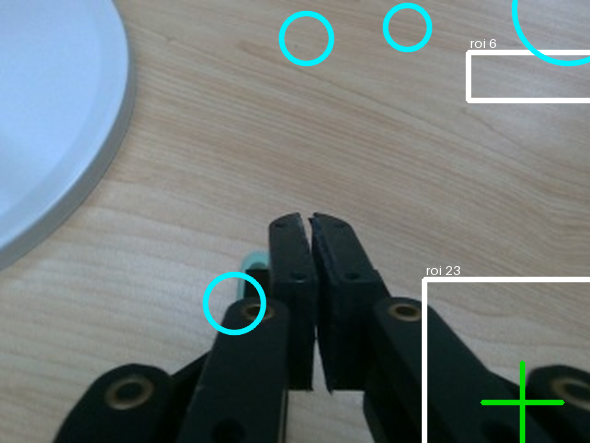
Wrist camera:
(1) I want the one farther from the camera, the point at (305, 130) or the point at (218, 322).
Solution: point at (305, 130)
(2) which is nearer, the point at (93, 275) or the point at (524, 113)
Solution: point at (93, 275)
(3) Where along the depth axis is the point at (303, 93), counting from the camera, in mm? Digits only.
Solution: 196
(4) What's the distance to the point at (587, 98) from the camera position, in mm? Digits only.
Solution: 212
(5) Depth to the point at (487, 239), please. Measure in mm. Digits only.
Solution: 174
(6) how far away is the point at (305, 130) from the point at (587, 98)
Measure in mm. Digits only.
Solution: 148
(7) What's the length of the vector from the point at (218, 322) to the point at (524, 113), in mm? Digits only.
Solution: 178
